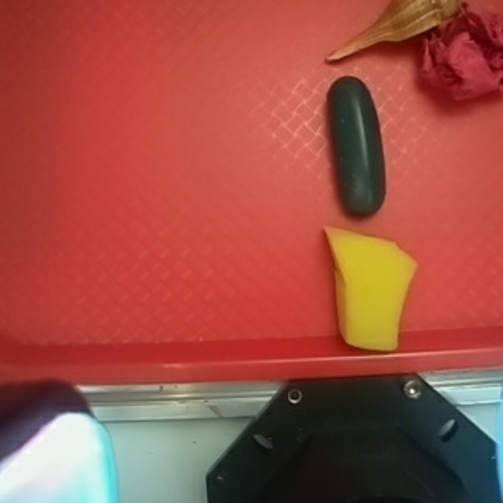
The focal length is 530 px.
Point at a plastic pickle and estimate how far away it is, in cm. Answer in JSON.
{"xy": [357, 145], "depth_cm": 26.1}
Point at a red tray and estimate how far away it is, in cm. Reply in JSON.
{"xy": [66, 134], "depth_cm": 27.4}
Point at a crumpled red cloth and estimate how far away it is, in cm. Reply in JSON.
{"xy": [471, 56], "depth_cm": 24.7}
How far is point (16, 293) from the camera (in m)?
0.267
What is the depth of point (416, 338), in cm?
26.7
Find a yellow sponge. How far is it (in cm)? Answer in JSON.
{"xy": [370, 285], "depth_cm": 24.6}
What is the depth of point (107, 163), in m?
0.274
